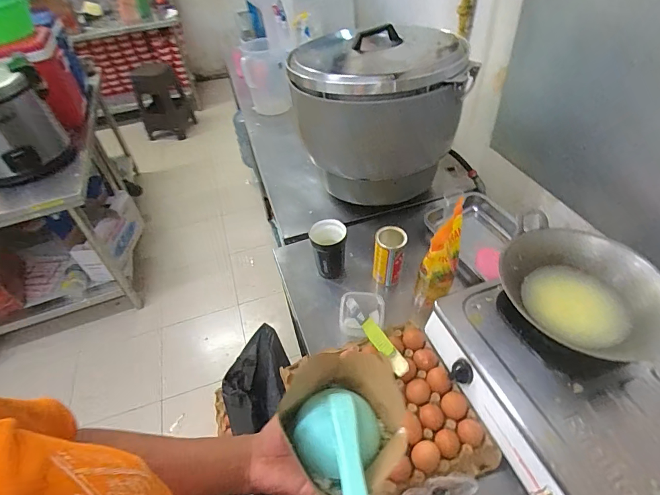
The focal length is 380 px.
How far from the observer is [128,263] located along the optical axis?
2.013 metres

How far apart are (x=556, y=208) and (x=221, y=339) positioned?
1568 millimetres

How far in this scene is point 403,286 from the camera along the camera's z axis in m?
1.057

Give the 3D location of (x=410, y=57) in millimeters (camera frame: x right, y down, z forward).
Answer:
(217, -512, 1015)

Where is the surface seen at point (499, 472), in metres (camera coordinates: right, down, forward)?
(0.294, 0.389, 0.651)

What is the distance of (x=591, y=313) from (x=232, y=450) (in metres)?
0.654

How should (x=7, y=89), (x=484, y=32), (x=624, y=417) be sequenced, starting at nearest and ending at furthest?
(x=624, y=417) < (x=484, y=32) < (x=7, y=89)

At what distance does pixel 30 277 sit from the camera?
1.951 metres

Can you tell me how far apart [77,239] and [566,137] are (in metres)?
2.287

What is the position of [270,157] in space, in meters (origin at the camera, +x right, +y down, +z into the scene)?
(-0.231, -0.348, 1.460)

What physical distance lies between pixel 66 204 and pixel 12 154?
0.284 meters

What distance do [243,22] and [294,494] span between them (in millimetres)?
2709

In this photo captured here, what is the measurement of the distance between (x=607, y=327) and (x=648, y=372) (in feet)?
0.285

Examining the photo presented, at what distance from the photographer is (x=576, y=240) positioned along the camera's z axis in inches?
28.37

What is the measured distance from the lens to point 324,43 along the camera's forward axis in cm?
107.9

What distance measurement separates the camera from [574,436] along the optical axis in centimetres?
57.8

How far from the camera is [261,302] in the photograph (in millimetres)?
1979

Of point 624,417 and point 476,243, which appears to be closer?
point 624,417

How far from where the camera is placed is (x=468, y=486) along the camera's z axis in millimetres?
631

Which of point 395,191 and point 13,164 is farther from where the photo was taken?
point 13,164

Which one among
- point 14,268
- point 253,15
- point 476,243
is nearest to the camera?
point 476,243

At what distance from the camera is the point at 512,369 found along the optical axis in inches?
26.11

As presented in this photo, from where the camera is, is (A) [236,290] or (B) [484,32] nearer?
(B) [484,32]
